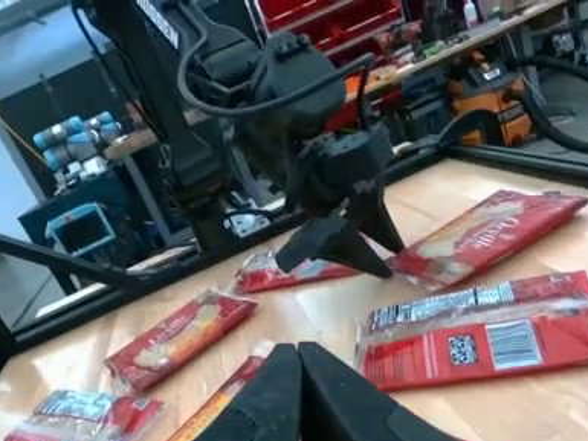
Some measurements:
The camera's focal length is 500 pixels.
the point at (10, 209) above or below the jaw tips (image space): above
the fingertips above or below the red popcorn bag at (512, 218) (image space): below
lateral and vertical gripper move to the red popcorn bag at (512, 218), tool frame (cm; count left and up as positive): [-23.3, -5.2]
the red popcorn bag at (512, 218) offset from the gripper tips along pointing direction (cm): 34.6
